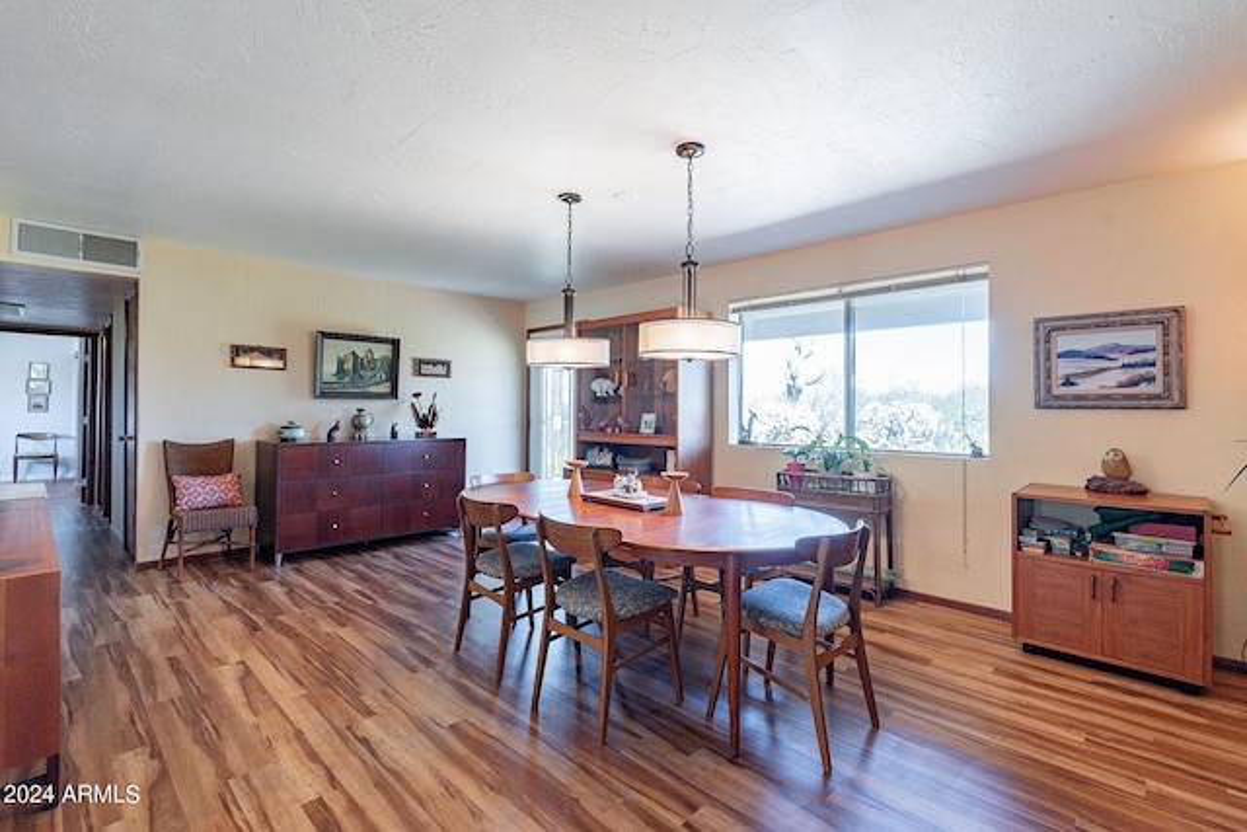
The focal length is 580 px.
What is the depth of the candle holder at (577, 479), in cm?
333.8
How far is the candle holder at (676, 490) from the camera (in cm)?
284.0
